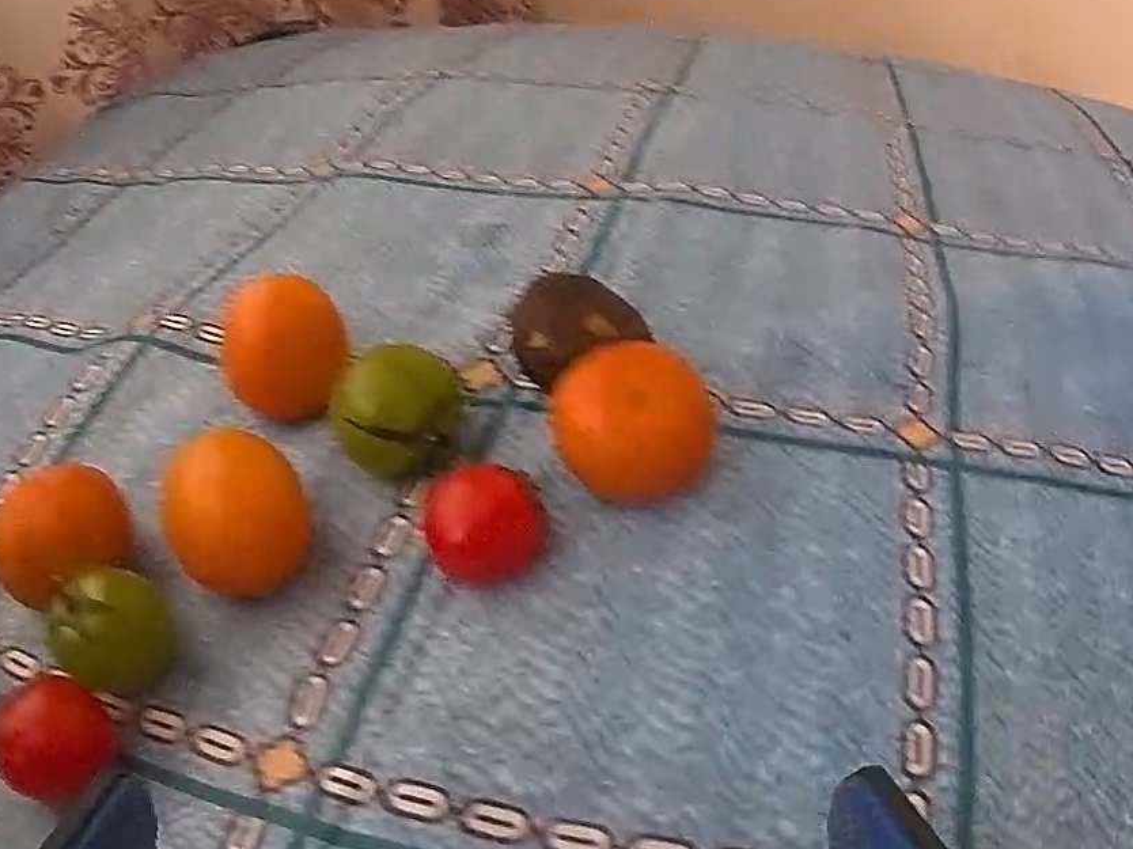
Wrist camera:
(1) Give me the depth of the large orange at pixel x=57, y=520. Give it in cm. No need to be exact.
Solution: 18
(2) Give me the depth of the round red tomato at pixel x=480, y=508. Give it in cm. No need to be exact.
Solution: 18
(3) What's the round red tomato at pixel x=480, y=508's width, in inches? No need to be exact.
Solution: 1
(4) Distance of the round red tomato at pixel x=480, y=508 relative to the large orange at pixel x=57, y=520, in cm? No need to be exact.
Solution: 10
